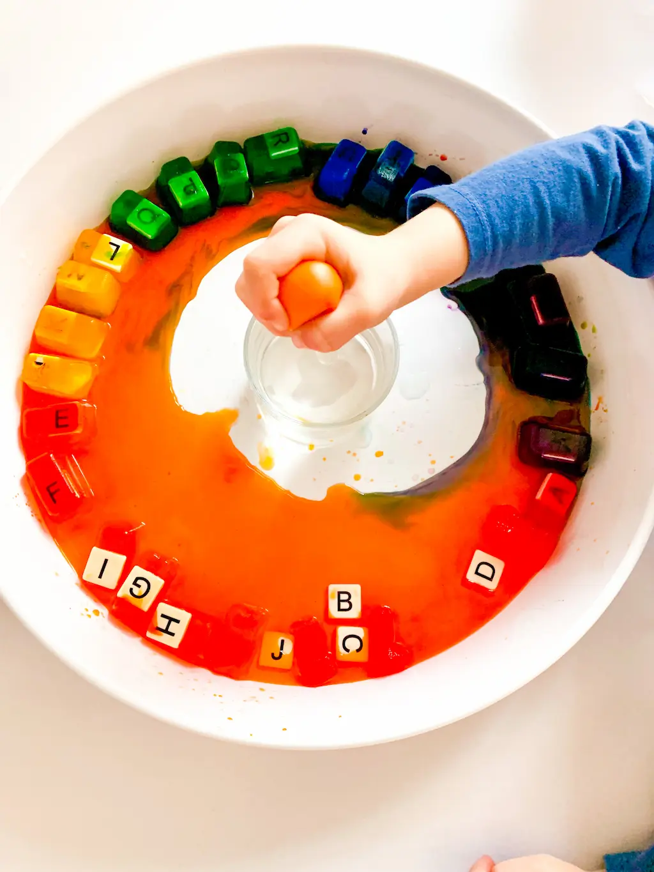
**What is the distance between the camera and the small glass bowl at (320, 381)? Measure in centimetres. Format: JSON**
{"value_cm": 61.5}

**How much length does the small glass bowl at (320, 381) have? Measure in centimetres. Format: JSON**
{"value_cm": 7.6}

